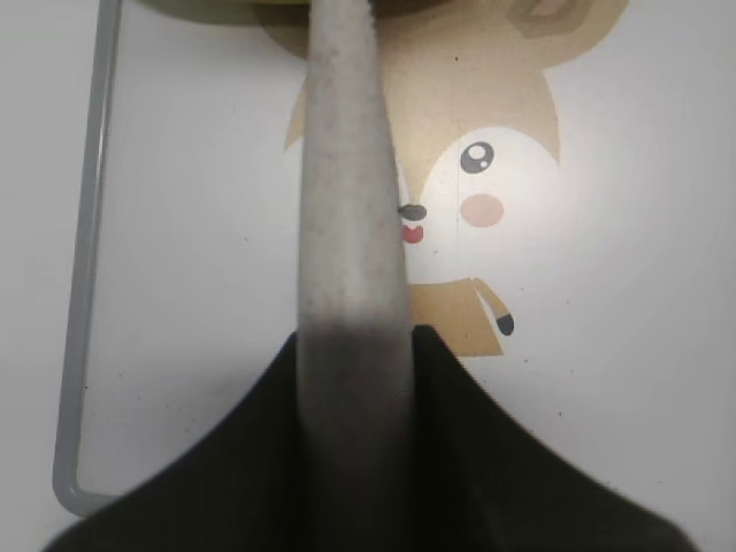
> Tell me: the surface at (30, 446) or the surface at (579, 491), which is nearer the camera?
the surface at (579, 491)
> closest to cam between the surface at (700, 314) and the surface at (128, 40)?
the surface at (700, 314)
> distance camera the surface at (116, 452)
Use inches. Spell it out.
seven inches
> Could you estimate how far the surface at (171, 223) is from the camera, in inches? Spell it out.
eight inches
